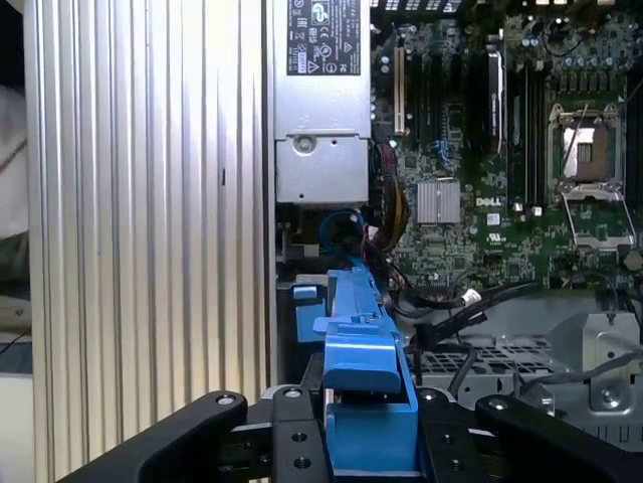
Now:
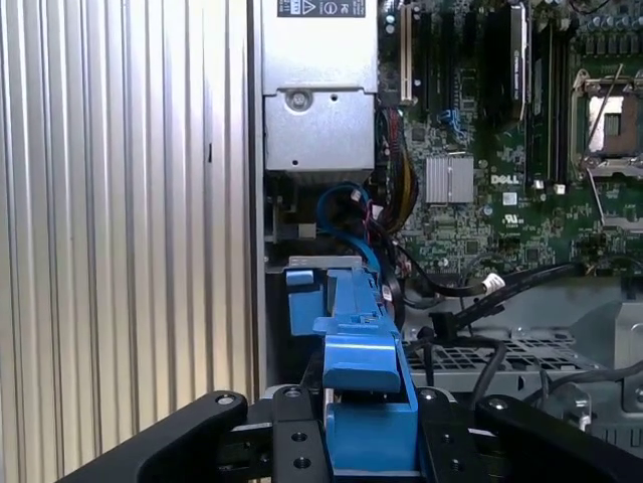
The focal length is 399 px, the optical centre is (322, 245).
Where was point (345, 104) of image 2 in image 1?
[343, 147]
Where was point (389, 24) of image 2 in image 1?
[384, 64]
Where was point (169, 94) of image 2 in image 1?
[187, 124]
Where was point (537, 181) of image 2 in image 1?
[516, 204]
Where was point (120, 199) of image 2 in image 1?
[142, 219]
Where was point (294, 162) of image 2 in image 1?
[301, 196]
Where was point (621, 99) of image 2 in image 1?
[592, 130]
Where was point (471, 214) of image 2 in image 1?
[459, 233]
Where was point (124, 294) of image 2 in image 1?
[145, 304]
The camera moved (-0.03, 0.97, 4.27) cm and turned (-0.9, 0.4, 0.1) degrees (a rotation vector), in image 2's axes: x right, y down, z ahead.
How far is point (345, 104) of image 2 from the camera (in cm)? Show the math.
Match in image 1: (343, 147)
Lens distortion: small
Without the rotation = (343, 147) rotated by (0.9, -0.4, -0.1) degrees = (340, 140)
Disparity in y = 140 - 104 = 36 px
Pixels from centre = 140 - 245 = -105 px
Depth = (focal length · move down - pixels from centre · move ahead) / disparity = (399 · 0.97 - (-105) · 4.27) / 36 = (387.03 - (-448.35)) / 36 = 835.38 / 36 = 23.2 cm
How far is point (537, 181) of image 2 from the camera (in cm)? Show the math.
Match in image 1: (516, 204)
Lens distortion: small
Without the rotation = (516, 204) rotated by (0.9, -0.4, -0.1) degrees = (513, 197)
Disparity in x = 513 - 537 = -24 px
Pixels from centre = 513 - 322 = 191 px
Depth = (focal length · move right - pixels from centre · move ahead) / disparity = (399 · (-0.03) - 191 · 4.27) / (-24) = (-11.97 - 815.57) / (-24) = -827.54 / (-24) = 34.5 cm
